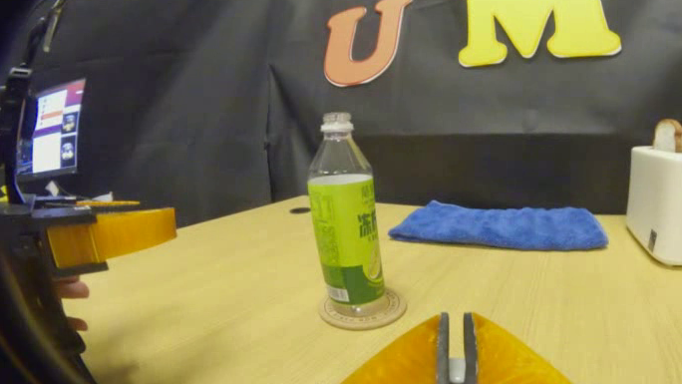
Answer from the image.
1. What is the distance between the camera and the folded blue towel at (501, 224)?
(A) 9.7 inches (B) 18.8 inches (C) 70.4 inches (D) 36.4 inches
B
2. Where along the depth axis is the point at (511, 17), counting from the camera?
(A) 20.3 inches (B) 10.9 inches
A
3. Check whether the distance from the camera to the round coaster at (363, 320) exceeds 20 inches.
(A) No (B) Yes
A
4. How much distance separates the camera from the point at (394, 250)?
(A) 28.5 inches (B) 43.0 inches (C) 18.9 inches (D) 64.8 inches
C
